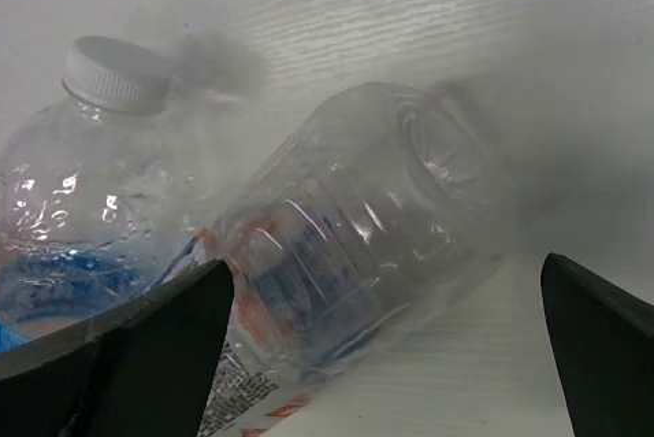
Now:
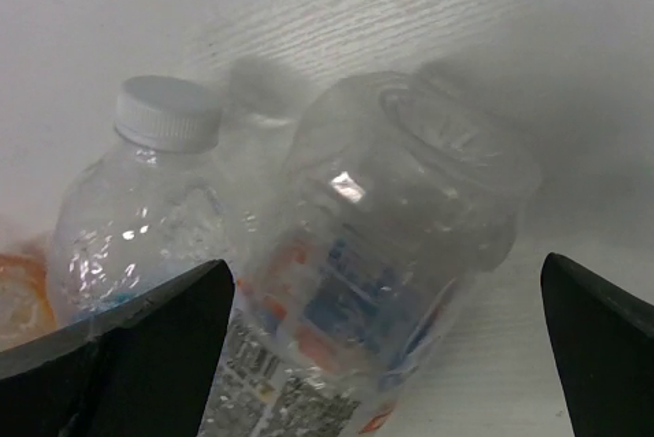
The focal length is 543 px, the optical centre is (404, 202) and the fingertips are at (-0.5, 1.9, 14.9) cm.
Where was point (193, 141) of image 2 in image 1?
[141, 104]
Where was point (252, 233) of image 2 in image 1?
[197, 201]
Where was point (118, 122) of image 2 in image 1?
[66, 78]
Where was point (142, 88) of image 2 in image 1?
[96, 49]
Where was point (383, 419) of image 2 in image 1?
[294, 410]
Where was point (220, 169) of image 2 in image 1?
[166, 134]
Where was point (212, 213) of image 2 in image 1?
[158, 175]
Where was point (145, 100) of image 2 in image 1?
[98, 61]
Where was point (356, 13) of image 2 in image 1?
[326, 10]
